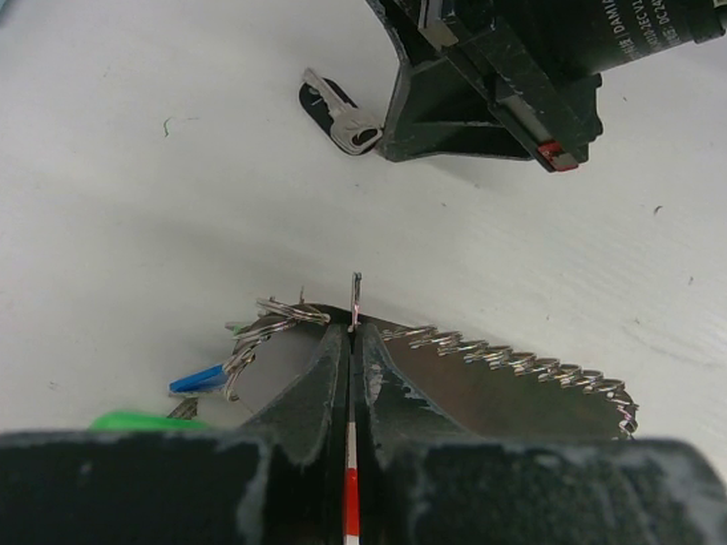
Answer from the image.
How far away does the spot at pixel (687, 356) sit from the point where this was shot? Reply in plain English.
=> I'd estimate 244 millimeters.
Quick one: depth of the spot at pixel (545, 254)? Reply in plain English.
=> That's 249 millimeters.
How far away does the spot at pixel (534, 245) sit from the point where this was shot? Reply in plain English.
=> I'd say 250 millimeters.
Depth to the spot at pixel (180, 231), please. Reply in plain English.
=> Around 227 millimeters.
Estimate how far from the lens the spot at pixel (695, 282) is. Reply in plain English.
=> It's roughly 256 millimeters from the lens.
What distance separates the spot at pixel (180, 231) from the spot at pixel (534, 245)? Reply in plain English.
=> Looks like 165 millimeters.
How far off is the spot at pixel (96, 370) from whoever took this picture? Reply in plain English.
=> 205 millimeters, roughly.
